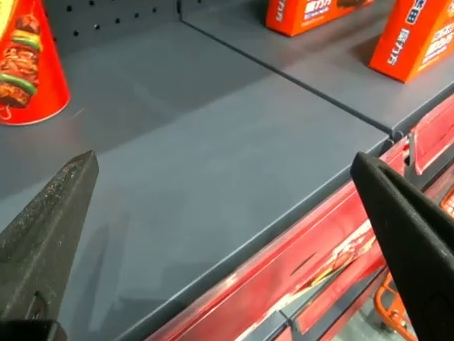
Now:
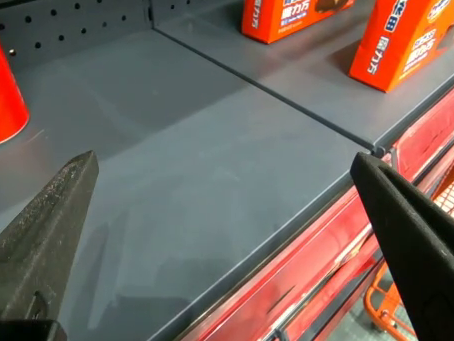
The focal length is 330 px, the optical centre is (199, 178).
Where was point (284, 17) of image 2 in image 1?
[307, 11]
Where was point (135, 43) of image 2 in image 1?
[165, 33]
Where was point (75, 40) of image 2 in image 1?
[110, 29]
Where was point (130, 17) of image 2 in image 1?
[160, 9]
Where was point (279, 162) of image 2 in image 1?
[302, 142]
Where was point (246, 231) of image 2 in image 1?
[272, 199]
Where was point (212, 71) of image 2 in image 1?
[238, 60]
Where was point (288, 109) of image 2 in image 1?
[311, 95]
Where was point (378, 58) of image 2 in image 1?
[398, 49]
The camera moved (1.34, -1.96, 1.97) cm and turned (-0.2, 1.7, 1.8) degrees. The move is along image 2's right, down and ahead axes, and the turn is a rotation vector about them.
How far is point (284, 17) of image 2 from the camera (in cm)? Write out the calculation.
In image 1: (307, 11)
Lens distortion: small
With the camera's turn undone = (307, 11) rotated by (0.2, -1.7, -1.8) degrees = (291, 8)
Shift in y = 8 − 17 = -9 px, too small to triangulate
Depth by eye ≈ 33.7 cm
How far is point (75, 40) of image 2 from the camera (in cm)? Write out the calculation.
In image 1: (110, 29)
Lens distortion: small
With the camera's turn undone = (110, 29) rotated by (0.2, -1.7, -1.8) degrees = (95, 29)
Shift in x = 95 − 75 = 20 px
Pixels from centre = 95 − 199 = -104 px
Depth = (focal length × move right − pixels from centre × move ahead) / shift = (330 × 1.34 − (-104) × 1.97) / 20 = (442.2 − (-204.88)) / 20 = 647.08 / 20 = 32.4 cm
